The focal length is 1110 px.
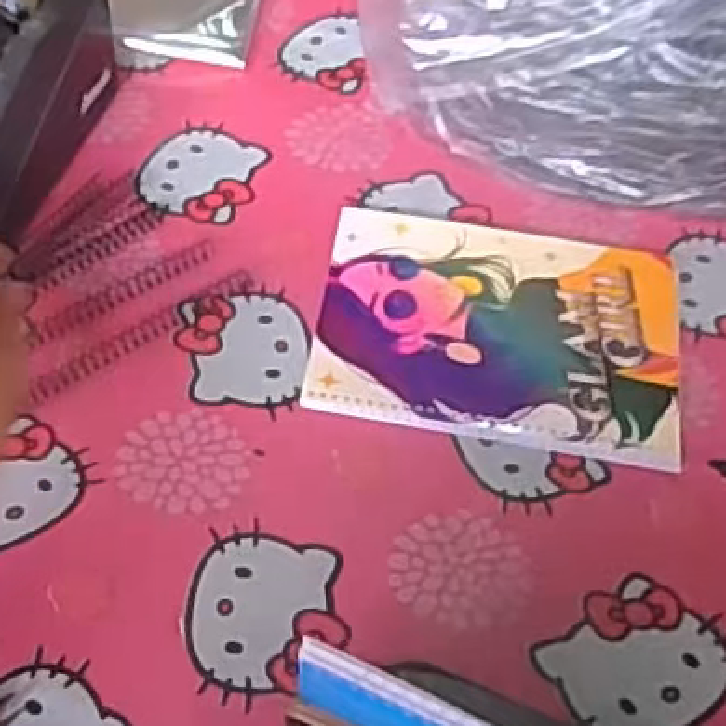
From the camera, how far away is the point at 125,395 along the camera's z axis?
0.59 meters

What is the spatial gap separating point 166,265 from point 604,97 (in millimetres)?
270

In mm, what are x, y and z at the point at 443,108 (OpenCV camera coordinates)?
(50, -157, 698)

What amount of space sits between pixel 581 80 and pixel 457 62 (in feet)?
0.25

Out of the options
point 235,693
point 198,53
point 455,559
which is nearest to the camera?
point 235,693

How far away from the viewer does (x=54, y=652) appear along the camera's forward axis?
1.632 feet

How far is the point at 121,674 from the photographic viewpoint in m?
0.49

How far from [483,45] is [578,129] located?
0.245ft

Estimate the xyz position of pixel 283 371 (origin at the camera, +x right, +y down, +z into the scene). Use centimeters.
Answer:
(-4.3, 0.5, 60.7)

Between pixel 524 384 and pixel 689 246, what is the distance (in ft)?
0.53

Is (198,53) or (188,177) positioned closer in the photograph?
(188,177)

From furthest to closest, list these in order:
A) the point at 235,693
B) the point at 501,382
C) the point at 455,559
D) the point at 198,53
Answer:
the point at 198,53, the point at 501,382, the point at 455,559, the point at 235,693

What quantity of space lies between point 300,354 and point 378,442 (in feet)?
0.23

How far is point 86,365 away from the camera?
595 mm

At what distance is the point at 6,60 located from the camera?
619 millimetres

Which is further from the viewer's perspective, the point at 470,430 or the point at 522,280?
the point at 522,280

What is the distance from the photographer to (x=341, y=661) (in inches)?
13.58

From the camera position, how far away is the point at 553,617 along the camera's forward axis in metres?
0.53

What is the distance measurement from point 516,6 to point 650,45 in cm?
7.7

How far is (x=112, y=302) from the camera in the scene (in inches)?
24.55

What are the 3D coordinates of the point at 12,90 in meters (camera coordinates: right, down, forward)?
(-0.198, -0.154, 0.618)

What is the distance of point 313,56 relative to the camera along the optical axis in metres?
0.78

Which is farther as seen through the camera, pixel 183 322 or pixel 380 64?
pixel 380 64
